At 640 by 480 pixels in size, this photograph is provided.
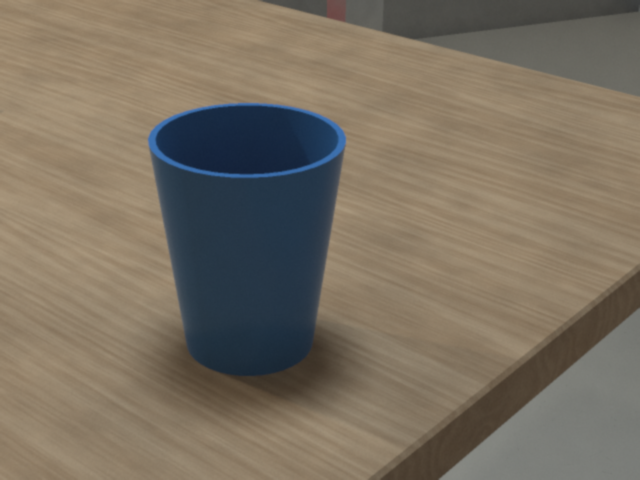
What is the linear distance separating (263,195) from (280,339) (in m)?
0.073

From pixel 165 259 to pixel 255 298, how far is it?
0.416ft

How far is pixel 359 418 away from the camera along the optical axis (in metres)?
0.453

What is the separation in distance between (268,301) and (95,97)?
369 millimetres

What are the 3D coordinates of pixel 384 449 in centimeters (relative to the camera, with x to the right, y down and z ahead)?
(2.5, 8.1, 43.5)

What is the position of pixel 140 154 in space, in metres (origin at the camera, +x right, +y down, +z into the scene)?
(-0.110, -0.053, 0.690)

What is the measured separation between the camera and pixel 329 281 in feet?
1.813

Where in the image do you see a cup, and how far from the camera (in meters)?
(248,228), 0.436 meters

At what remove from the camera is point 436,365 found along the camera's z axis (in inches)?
19.22

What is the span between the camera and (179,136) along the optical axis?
47.9 cm

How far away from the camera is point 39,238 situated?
0.588 metres

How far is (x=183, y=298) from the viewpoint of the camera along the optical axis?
18.59 inches

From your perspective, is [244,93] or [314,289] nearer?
[314,289]

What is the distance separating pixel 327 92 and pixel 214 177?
383mm

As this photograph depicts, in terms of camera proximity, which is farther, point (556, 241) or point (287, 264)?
point (556, 241)

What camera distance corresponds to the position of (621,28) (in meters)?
4.156

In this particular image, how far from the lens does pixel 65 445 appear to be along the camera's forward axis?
1.423 feet
